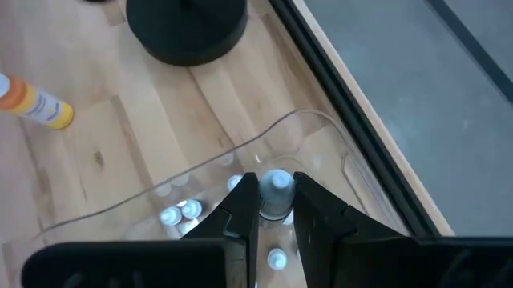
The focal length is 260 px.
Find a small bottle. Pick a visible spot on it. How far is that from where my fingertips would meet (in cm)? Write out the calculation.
Where the fingertips would meet: pixel (280, 186), depth ≈ 10.9 cm
Small bottle: pixel (26, 101), depth ≈ 25.5 cm
Forward = object depth − fingertip depth = 25.5 − 10.9 = 14.6 cm
Right of the fingertips ≈ -23.7 cm
Down from the fingertips ≈ -5.9 cm
Distance = √(forward² + right² + down²) = √(14.6² + (-23.7)² + (-5.9)²) = 28.5 cm
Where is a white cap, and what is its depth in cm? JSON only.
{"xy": [276, 256], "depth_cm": 24.1}
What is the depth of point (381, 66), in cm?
128.7
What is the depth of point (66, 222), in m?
0.288
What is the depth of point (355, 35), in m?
1.325
